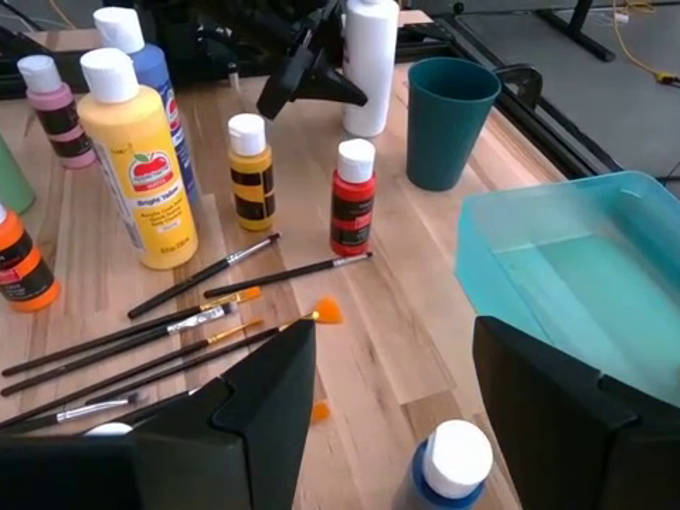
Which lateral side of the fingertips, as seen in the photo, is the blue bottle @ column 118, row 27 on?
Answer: left
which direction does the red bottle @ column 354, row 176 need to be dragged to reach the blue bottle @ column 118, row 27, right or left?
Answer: left
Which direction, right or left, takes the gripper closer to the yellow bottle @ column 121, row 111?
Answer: left
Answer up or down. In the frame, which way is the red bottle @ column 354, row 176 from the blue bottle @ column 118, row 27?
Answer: down
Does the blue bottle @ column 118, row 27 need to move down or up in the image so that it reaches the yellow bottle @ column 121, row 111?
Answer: down
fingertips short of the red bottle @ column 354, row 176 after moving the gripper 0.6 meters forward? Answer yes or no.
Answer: No.
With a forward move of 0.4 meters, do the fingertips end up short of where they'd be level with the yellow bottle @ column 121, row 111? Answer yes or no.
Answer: No.
